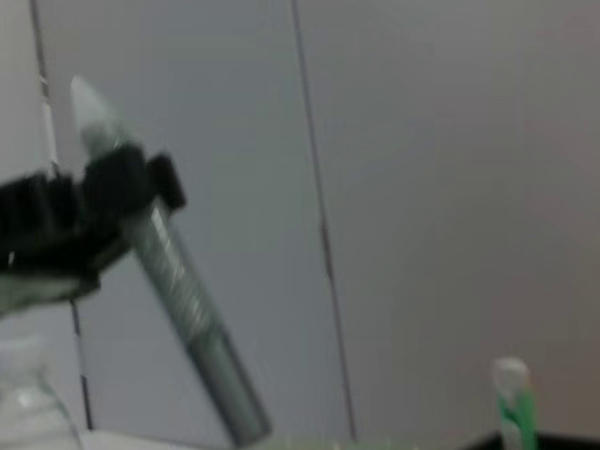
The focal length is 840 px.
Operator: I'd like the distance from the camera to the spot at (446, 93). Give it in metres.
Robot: 0.586 metres
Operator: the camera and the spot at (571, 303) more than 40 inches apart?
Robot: no
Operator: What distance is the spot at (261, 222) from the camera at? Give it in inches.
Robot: 28.8 inches
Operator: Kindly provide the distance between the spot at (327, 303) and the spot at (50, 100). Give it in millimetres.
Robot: 454 millimetres
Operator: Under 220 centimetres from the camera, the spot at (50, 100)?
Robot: yes
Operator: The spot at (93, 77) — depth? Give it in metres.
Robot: 0.885 metres
